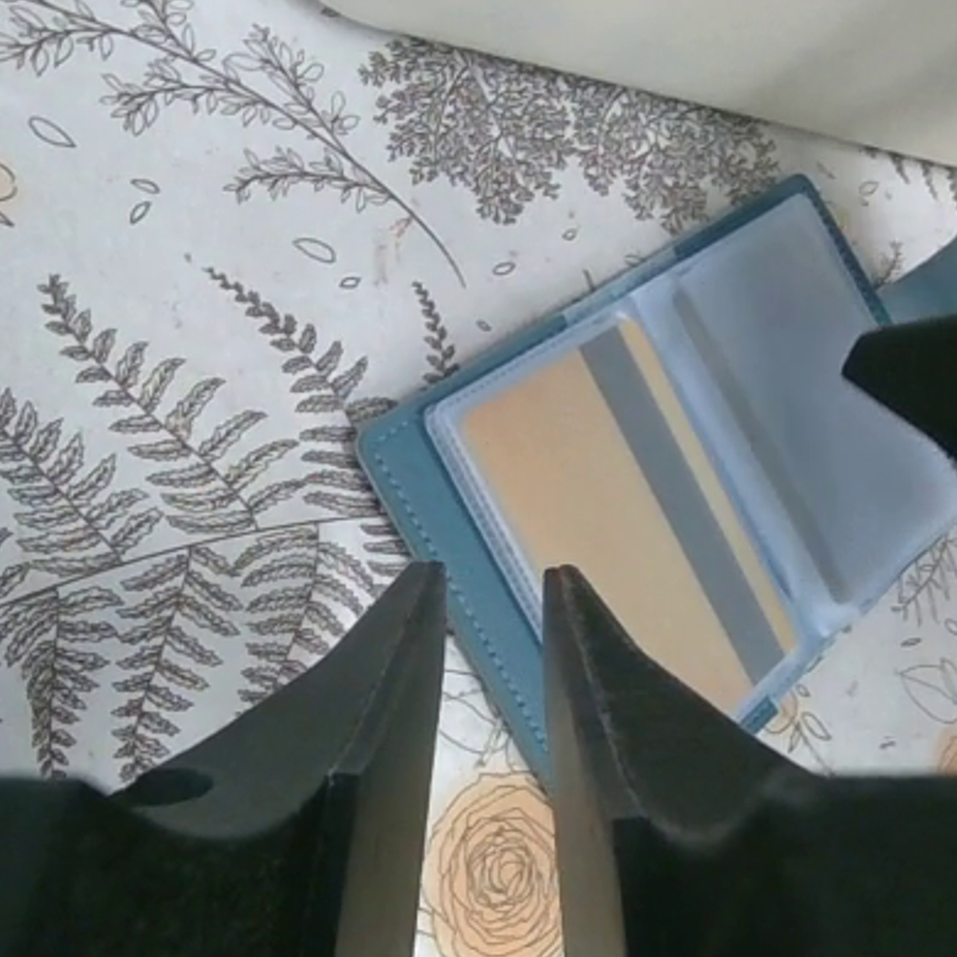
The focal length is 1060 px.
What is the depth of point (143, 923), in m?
0.040
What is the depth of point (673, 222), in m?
0.262
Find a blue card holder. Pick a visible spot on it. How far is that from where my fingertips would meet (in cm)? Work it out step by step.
Where the fingertips would meet: pixel (495, 586), depth: about 14.9 cm
Blue card holder: pixel (754, 293), depth: about 25.6 cm
Forward = object depth - fingertip depth = 25.6 - 14.9 = 10.7 cm
Right of the fingertips: about 6.1 cm
Down from the fingertips: about -5.8 cm
Total distance = sqrt(forward^2 + right^2 + down^2) = sqrt(10.7^2 + 6.1^2 + (-5.8)^2) = 13.6 cm
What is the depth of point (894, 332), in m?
0.230
